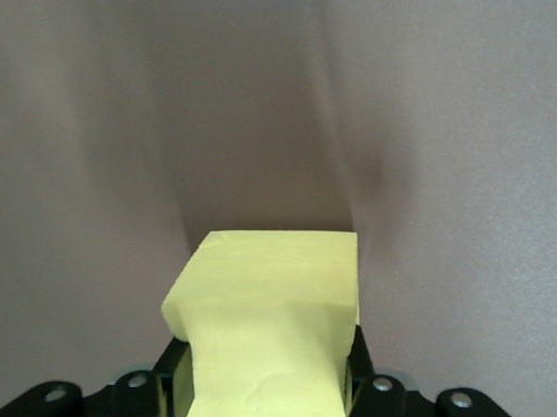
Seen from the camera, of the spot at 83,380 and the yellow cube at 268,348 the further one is the spot at 83,380.
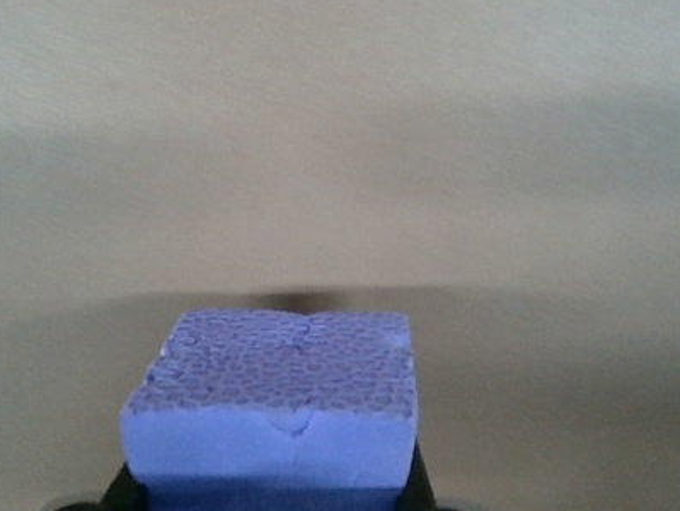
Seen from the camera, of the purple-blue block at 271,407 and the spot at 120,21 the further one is the spot at 120,21.
